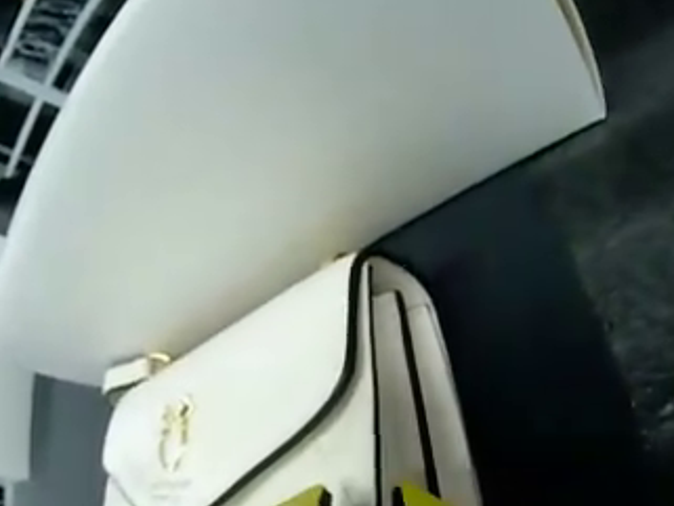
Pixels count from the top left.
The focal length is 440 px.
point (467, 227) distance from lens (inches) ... 7.1
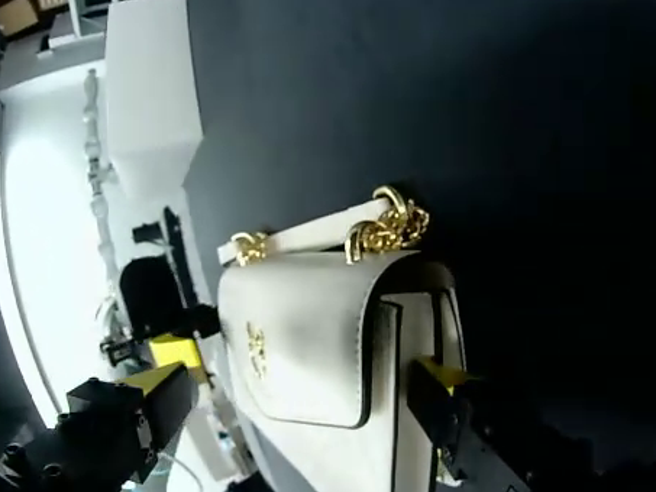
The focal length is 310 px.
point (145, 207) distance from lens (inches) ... 72.1
